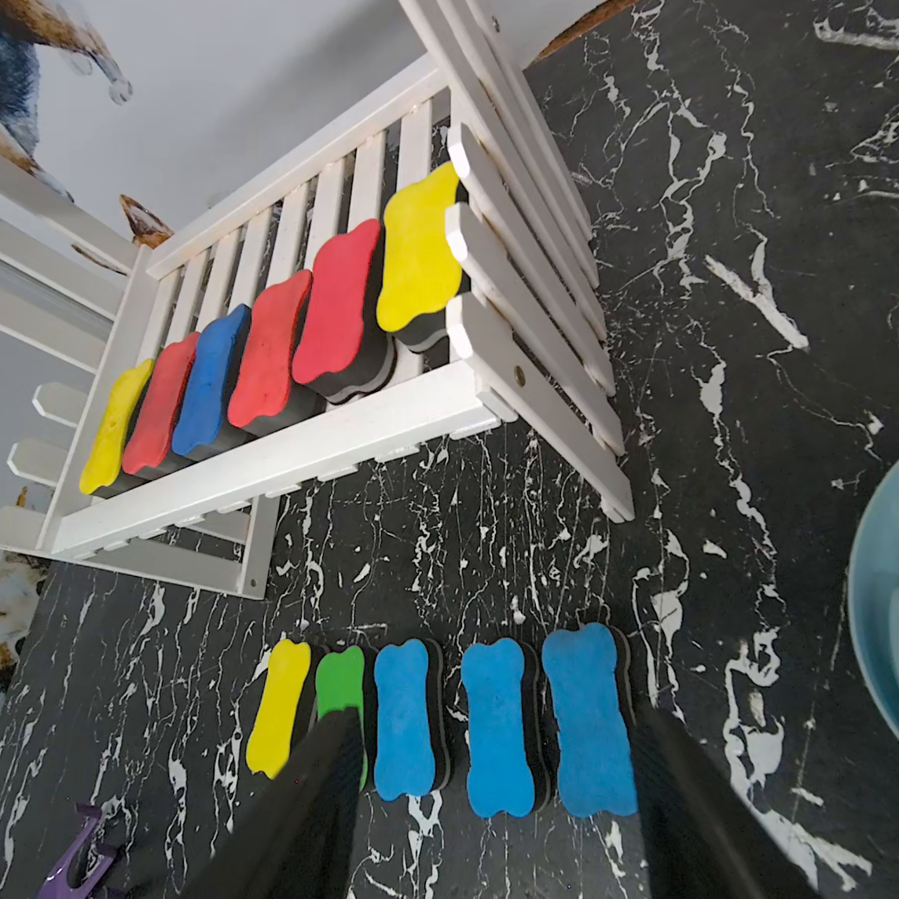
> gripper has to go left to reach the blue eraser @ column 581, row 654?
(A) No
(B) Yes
(A)
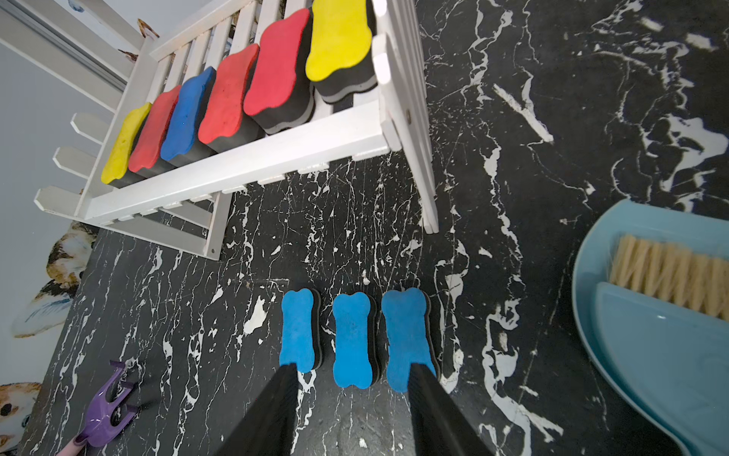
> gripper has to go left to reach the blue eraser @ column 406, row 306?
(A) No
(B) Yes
(A)
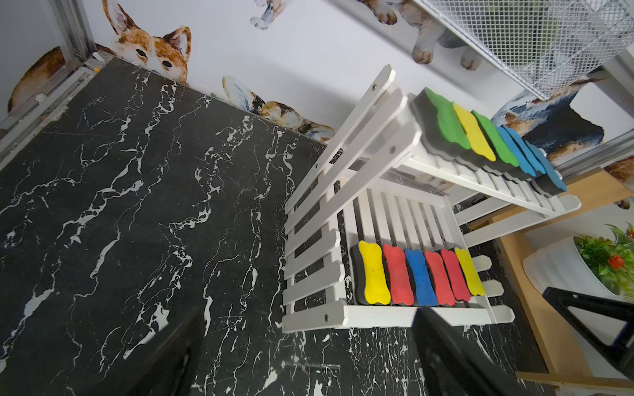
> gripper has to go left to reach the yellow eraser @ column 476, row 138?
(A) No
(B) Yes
(A)
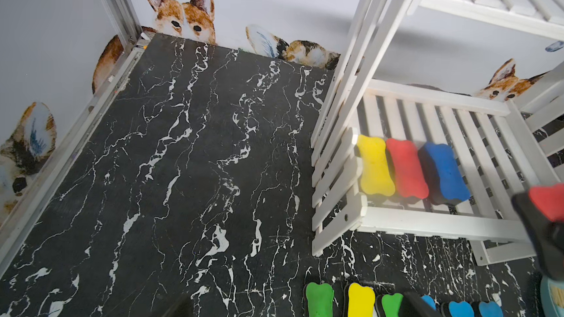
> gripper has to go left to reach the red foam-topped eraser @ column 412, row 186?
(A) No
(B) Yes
(A)
